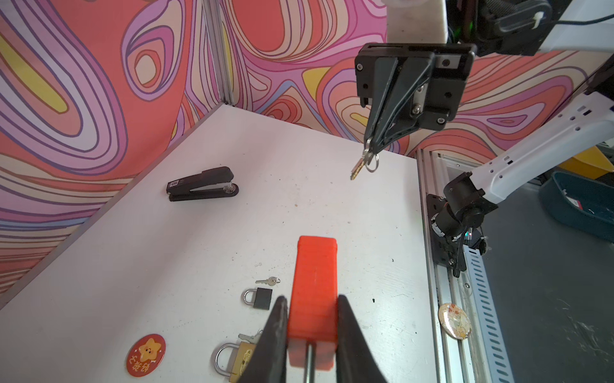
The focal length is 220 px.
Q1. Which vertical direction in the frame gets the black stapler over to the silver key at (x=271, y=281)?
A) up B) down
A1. B)

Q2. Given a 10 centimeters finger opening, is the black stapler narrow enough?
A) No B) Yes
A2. B)

